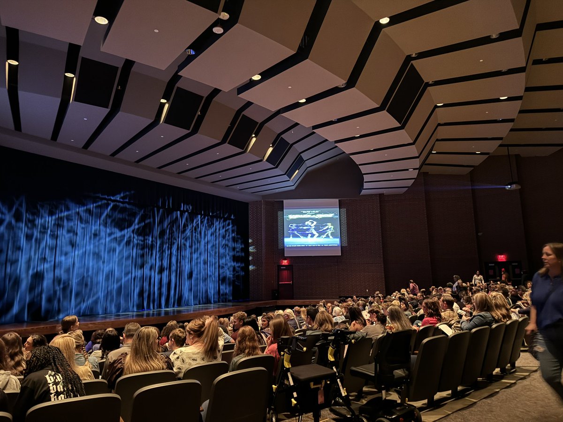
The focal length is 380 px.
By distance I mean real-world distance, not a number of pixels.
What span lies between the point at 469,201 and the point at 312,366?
53.9 ft

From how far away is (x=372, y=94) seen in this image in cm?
810

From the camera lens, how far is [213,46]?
6.20 metres

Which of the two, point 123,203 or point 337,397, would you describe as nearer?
point 337,397

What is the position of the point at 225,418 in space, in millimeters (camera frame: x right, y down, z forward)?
(-361, 1348, 2494)

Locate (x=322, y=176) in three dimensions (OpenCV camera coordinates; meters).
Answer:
(1.93, -1.66, 18.23)

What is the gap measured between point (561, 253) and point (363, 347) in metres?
2.28

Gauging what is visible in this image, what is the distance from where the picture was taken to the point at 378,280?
1739cm

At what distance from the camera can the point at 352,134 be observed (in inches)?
417

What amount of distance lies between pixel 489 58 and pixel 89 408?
27.8 feet

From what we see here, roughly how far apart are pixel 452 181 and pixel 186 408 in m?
17.7

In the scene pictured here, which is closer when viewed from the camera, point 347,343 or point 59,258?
point 347,343

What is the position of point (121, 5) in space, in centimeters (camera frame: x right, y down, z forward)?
(-216, -278, 520)

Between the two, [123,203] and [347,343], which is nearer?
[347,343]

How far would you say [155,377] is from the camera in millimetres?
2721

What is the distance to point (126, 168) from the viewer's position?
13.0m

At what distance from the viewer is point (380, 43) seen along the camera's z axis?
22.9 feet

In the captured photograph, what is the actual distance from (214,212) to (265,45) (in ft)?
39.4

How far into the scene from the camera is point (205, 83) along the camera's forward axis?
731cm

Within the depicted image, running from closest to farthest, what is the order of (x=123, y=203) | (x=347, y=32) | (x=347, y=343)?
(x=347, y=343)
(x=347, y=32)
(x=123, y=203)

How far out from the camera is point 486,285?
14.2 metres

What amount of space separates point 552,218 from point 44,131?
18393mm

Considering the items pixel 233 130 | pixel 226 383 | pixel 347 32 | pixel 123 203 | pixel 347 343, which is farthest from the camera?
pixel 123 203
